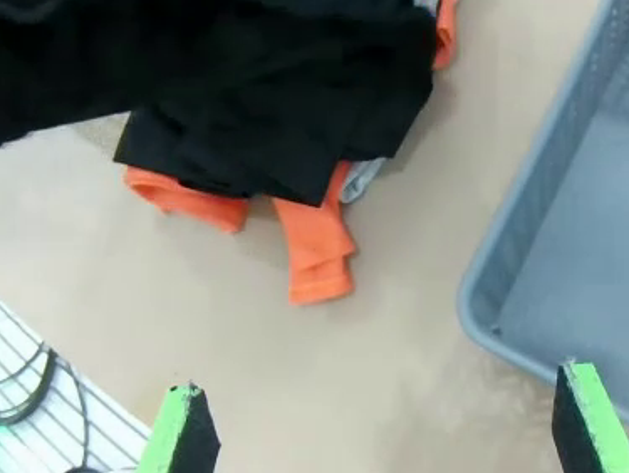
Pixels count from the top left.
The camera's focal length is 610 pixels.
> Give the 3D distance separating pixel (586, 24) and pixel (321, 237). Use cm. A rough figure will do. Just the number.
26
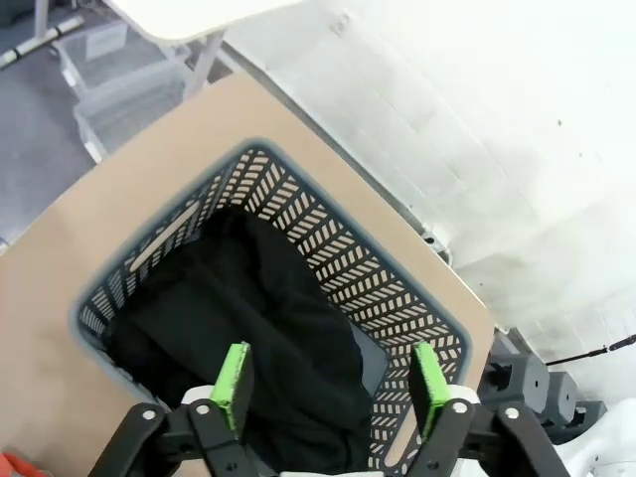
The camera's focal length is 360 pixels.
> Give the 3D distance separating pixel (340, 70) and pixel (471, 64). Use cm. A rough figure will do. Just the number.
57
